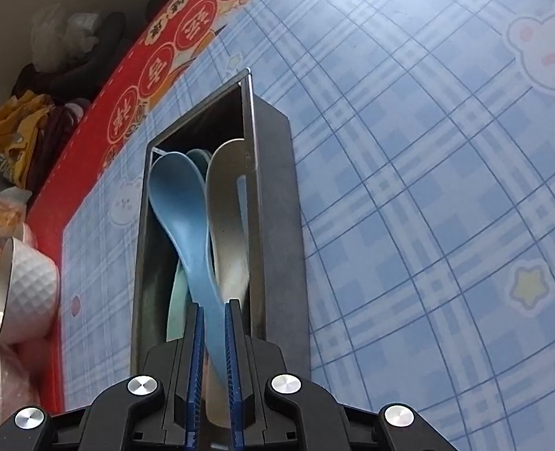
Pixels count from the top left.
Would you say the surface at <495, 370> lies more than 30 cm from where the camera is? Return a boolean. False
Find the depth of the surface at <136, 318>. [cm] About 17.9 cm.
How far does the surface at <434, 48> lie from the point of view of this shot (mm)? About 152 mm.
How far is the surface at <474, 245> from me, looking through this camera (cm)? About 12.3 cm.
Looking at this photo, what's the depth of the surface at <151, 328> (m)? About 0.185 m.
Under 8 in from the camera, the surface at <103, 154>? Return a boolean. False
